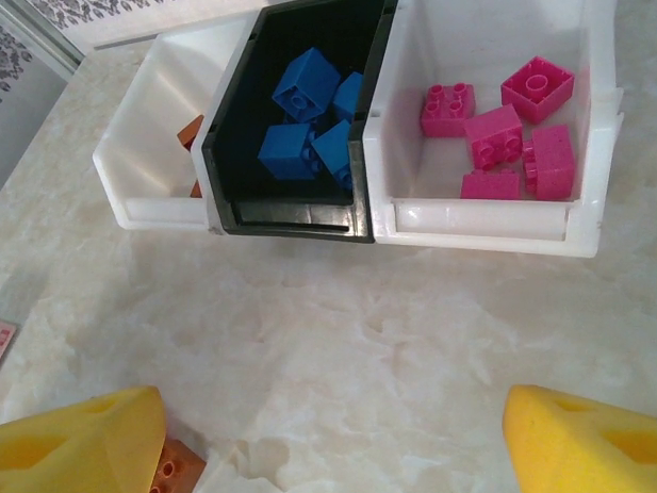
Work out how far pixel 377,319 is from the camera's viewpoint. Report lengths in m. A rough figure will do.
0.27 m
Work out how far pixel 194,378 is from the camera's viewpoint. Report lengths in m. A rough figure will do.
0.31 m
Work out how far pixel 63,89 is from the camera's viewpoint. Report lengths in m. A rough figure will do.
0.68 m
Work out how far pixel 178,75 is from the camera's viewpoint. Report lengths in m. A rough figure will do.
0.41 m
